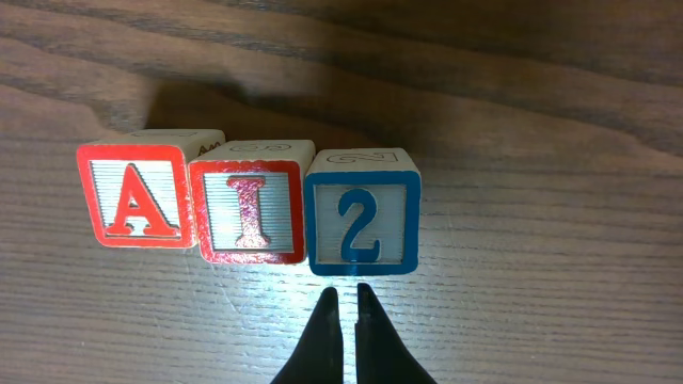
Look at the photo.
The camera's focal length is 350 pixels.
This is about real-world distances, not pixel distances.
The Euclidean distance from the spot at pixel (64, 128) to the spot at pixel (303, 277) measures 9.9 cm.
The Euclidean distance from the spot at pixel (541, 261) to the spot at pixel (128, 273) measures 15.7 cm.
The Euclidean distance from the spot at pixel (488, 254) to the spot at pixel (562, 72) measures 6.4 cm.
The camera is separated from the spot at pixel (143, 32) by 10.8 cm.
